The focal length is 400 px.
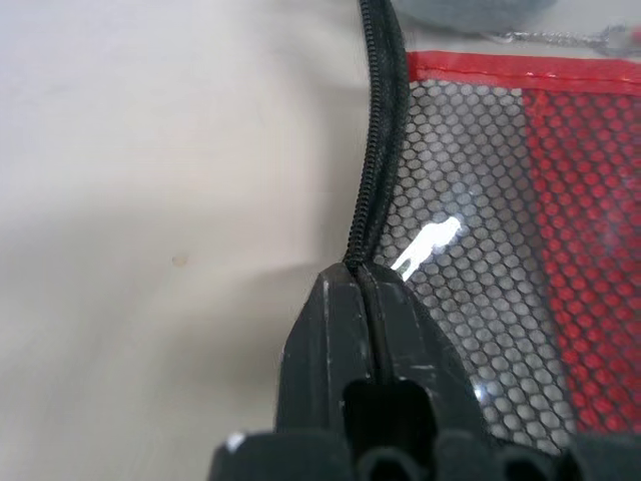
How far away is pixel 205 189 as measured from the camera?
4.69 inches

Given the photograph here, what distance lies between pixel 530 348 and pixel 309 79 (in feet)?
0.343

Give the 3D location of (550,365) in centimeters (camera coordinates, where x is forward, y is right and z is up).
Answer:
(8.7, 5.1, -2.8)

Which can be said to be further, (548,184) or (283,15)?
(283,15)

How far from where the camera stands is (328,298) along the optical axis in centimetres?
7.3

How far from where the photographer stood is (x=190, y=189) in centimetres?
11.9

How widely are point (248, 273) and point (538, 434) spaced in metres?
0.076

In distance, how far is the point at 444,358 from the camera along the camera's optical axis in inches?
2.55

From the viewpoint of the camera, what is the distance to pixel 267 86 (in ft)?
0.441

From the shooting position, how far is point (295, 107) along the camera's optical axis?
13.0 centimetres

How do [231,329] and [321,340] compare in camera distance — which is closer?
[321,340]

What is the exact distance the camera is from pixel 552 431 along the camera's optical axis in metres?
0.080

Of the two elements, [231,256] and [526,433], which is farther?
[231,256]

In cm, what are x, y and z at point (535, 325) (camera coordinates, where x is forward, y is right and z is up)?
(9.1, 5.0, -1.9)

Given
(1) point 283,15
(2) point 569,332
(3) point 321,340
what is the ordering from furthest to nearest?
(1) point 283,15, (2) point 569,332, (3) point 321,340

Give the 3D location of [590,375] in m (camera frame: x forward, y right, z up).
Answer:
(0.086, 0.059, -0.029)

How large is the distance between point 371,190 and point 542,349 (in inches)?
2.10

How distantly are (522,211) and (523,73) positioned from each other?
0.045m

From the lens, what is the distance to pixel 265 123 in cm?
12.8

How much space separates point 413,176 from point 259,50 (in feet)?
0.252

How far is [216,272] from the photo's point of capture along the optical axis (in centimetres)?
10.8

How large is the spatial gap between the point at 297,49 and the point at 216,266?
0.273ft

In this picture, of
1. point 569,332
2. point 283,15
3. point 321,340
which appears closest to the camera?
point 321,340
